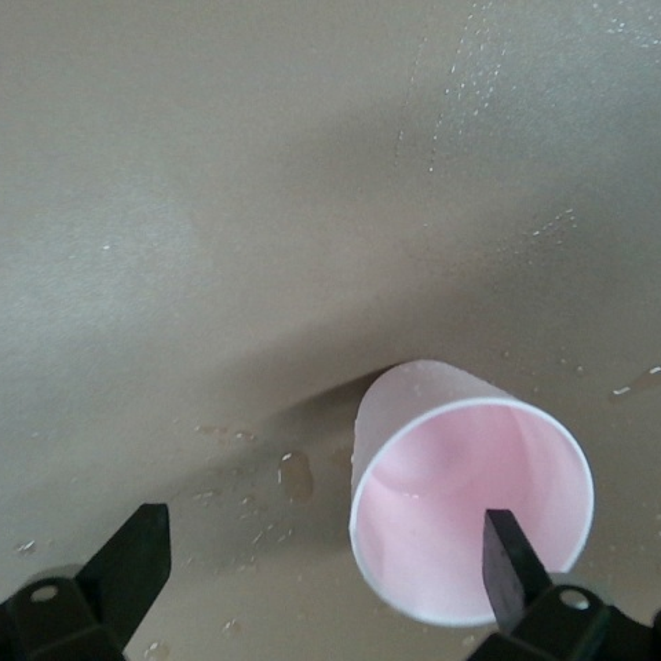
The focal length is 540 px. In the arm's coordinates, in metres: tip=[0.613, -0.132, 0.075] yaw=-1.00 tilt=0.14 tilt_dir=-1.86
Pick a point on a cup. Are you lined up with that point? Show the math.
Cup: at (449, 448)
Going straight down, the gripper lands at: (322, 440)
Gap right in the picture ≈ 0.056 m
Gap up in the picture ≈ -0.002 m
Picture right, in the arm's axes = (cos(yaw), sin(yaw)) = (cos(-1.00), sin(-1.00)) = (0.540, -0.841)
Picture up, in the arm's axes = (-sin(yaw), cos(yaw)) = (0.841, 0.540)
Move = gap right × picture right + gap up × picture up = 0.056 × (0.540, -0.841) + (-0.002) × (0.841, 0.540) = (0.029, -0.048) m
New position = tip + move = (0.613, -0.132) + (0.029, -0.048) = (0.642, -0.180) m
Distance to move = √(0.029² + (-0.048)²) = 0.056 m
Lined up (within 0.02 m)? 0.056 ≥ 0.02, so no
